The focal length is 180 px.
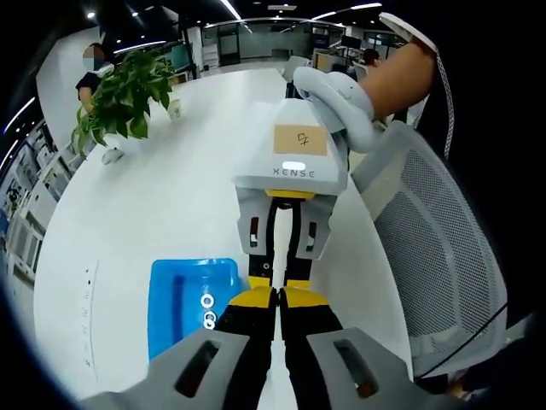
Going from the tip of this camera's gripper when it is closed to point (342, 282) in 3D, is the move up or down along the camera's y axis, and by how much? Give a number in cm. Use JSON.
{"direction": "down", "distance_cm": 5.1}

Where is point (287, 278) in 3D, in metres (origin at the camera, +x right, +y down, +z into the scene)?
(0.010, 0.067, 0.155)

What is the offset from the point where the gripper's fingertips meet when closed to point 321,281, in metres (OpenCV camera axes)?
(0.060, 0.048, 0.116)

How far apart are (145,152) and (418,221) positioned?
0.73 metres

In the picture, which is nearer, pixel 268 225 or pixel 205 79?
pixel 268 225

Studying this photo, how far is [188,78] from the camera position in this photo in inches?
51.47

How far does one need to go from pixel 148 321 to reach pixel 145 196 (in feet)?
0.95

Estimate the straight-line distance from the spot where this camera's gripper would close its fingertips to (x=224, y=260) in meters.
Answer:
0.10

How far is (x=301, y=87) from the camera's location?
0.277ft

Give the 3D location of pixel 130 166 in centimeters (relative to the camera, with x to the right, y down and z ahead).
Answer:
(-45.4, -12.2, 41.7)

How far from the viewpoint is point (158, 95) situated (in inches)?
13.93

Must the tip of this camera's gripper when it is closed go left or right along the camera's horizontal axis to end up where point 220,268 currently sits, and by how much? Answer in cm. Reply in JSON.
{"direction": "left", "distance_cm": 7.3}

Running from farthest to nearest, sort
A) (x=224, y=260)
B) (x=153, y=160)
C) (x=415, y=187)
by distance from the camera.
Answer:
(x=153, y=160) > (x=415, y=187) > (x=224, y=260)

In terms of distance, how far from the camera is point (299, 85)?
0.276 ft

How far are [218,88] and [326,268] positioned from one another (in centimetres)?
106.1

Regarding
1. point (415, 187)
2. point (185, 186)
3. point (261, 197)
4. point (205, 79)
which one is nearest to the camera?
point (261, 197)

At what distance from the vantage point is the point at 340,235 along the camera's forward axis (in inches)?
10.89

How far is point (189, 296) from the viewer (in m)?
0.21

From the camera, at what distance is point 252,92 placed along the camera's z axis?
73.1 centimetres

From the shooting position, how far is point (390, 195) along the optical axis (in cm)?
31.3

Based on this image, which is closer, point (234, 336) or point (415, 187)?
point (234, 336)

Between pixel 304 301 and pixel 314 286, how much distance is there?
6.28 inches

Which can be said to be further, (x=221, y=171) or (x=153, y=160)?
(x=153, y=160)

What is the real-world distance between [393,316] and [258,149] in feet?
0.93

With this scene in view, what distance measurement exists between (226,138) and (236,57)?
6183 millimetres

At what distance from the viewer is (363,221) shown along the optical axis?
29.1 centimetres

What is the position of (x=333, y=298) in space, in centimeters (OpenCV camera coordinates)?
(7.8, 12.8, 21.5)
